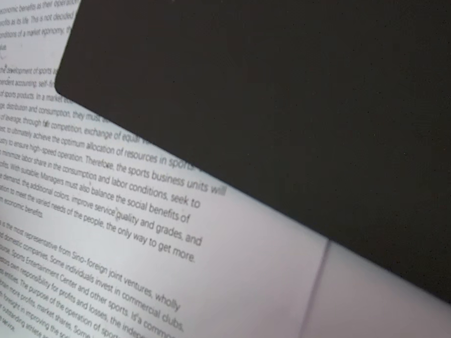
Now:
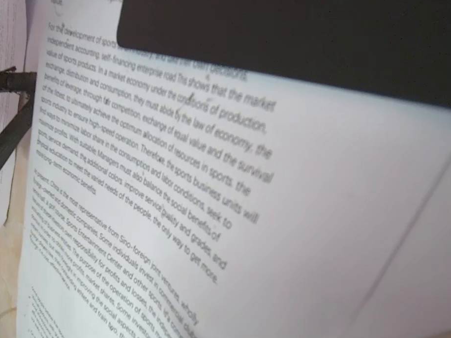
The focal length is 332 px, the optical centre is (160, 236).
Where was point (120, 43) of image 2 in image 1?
[59, 92]
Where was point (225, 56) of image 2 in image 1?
[162, 142]
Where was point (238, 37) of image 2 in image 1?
[175, 131]
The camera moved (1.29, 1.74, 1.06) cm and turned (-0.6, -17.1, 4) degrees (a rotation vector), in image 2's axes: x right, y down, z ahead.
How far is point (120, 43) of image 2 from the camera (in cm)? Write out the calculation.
Match in image 1: (59, 92)
Lens distortion: small, but non-square pixels can throw off triangulation
Depth ~ 13.8 cm
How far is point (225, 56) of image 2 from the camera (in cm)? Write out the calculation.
Match in image 1: (162, 142)
Lens distortion: small, but non-square pixels can throw off triangulation
Depth ~ 9.8 cm
